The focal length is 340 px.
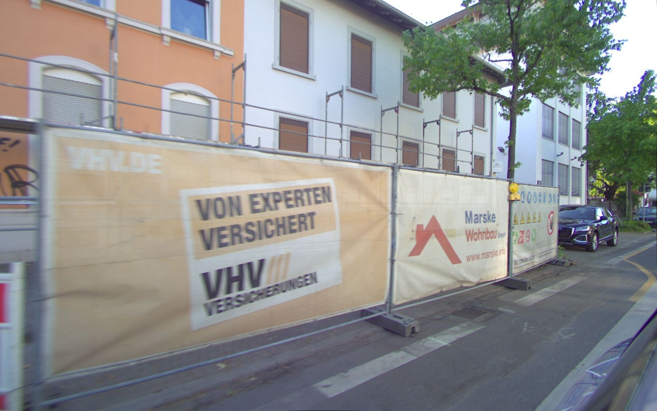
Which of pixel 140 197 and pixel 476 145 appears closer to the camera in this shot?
pixel 140 197

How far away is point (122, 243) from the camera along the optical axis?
243 centimetres

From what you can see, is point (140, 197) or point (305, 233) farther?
point (305, 233)

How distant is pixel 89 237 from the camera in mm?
2325

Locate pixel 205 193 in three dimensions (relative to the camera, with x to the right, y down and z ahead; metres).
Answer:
(-0.96, -0.06, 2.77)

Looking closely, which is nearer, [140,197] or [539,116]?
[140,197]

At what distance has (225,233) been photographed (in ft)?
9.27

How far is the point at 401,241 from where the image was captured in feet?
14.5

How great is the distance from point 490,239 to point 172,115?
740cm

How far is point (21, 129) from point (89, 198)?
17.6 ft

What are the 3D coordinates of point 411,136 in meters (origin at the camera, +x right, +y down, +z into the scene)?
(3.09, -2.20, 11.97)

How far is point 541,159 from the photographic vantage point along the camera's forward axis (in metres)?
22.0

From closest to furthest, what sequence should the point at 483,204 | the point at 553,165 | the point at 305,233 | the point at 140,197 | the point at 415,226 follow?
the point at 140,197 < the point at 305,233 < the point at 415,226 < the point at 483,204 < the point at 553,165

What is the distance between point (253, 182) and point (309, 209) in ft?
2.16

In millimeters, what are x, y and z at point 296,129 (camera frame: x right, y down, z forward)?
(-842, -2088, 10205)

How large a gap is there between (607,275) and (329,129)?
26.0 feet

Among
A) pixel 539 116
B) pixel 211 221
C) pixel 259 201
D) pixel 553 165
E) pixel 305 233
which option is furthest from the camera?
pixel 553 165

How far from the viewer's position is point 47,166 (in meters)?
2.17

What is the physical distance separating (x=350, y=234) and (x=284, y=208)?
3.02 feet

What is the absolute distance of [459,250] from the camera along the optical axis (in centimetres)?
523

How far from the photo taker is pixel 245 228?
2956mm

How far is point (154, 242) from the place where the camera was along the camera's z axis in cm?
254

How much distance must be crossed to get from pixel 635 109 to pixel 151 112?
25393 mm
